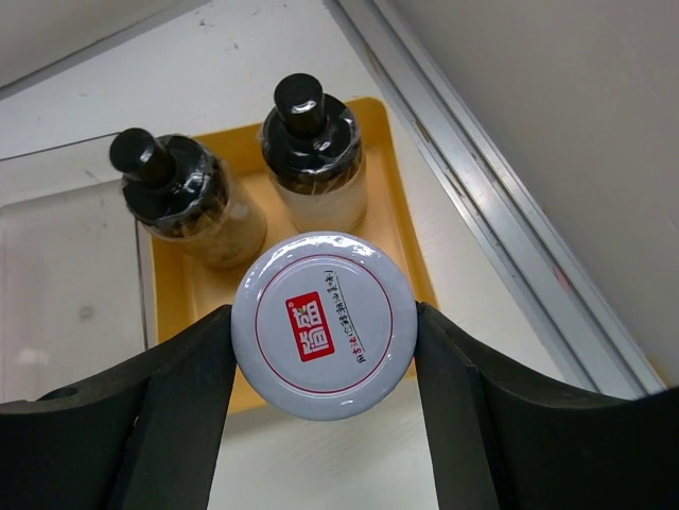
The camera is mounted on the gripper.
Euclidean the white-lidded jar at (323, 324)–the metal rail at (499, 202) ... 26.6 centimetres.
the white-lidded jar - width ... 5.9 centimetres.
farther target (the metal rail, the white-lidded jar) ... The metal rail.
